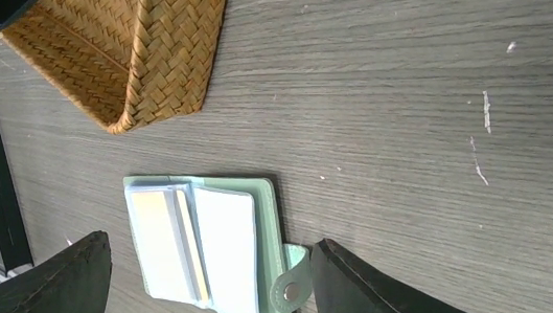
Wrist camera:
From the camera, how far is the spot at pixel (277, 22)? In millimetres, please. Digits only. 243
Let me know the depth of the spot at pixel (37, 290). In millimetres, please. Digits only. 86
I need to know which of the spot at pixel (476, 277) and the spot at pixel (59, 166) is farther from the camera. spot at pixel (59, 166)
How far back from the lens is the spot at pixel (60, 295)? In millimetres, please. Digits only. 93
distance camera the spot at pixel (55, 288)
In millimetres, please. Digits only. 91
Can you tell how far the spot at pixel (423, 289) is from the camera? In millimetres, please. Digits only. 225
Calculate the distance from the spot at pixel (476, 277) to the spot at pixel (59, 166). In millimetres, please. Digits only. 393
